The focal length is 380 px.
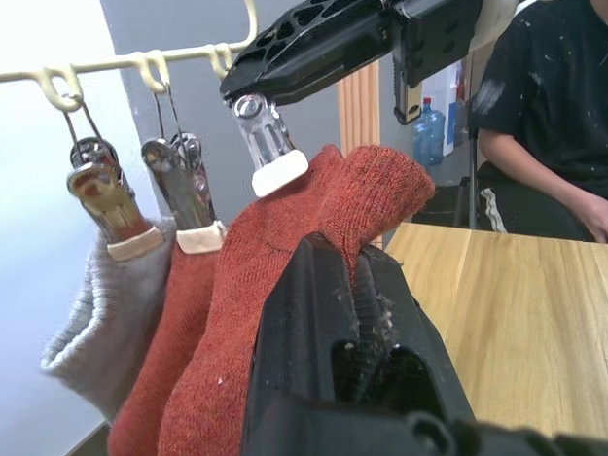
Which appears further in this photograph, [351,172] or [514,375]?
[514,375]

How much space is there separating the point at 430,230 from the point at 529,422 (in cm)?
29.4

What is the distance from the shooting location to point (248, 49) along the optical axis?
0.493ft

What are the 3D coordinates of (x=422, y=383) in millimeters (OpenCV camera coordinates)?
(19, 25, 60)

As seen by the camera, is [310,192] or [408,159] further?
[310,192]

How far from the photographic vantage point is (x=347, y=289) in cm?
7.0

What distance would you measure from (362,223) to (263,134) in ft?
0.232

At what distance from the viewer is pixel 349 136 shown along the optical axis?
1.476 feet

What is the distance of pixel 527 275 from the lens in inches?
15.73

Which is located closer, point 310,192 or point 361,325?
point 361,325

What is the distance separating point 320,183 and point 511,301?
326 millimetres

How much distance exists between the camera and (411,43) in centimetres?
14.0

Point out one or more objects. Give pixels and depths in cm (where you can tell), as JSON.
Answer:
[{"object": "black shirt", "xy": [546, 111], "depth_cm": 85.5}, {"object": "rust-red sock", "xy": [175, 333]}, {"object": "silver clip", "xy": [268, 148], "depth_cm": 14.2}]

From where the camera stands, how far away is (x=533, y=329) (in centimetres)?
34.1

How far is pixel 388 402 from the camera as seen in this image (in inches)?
2.47

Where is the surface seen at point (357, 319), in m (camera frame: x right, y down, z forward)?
(0.009, 0.016, 0.066)

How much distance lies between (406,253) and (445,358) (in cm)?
46.1

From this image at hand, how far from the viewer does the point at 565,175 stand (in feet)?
2.841
